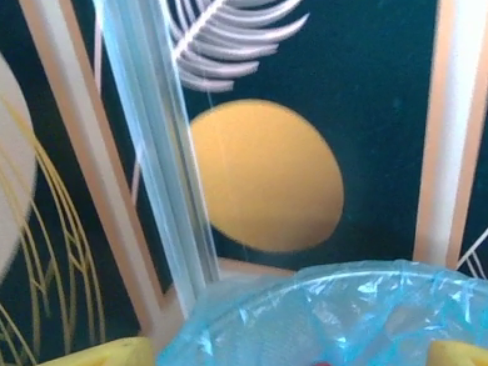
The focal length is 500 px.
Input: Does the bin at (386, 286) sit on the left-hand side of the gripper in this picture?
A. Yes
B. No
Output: B
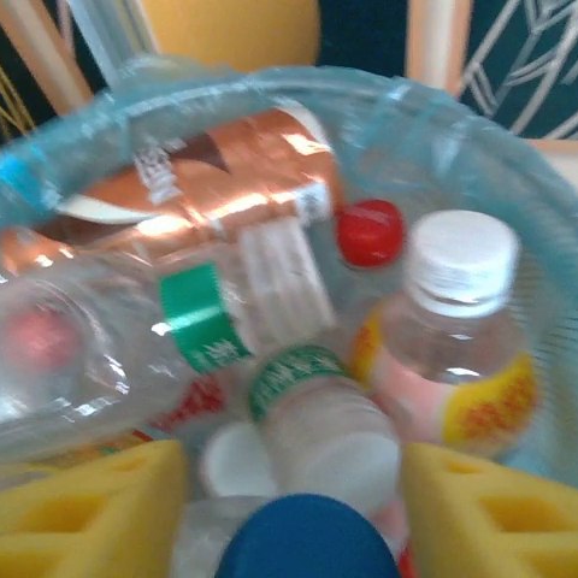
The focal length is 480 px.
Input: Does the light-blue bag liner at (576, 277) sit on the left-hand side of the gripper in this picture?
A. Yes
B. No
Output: B
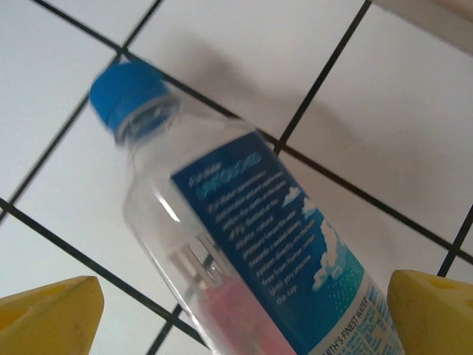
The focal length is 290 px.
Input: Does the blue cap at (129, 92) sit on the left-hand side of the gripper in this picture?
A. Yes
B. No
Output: A
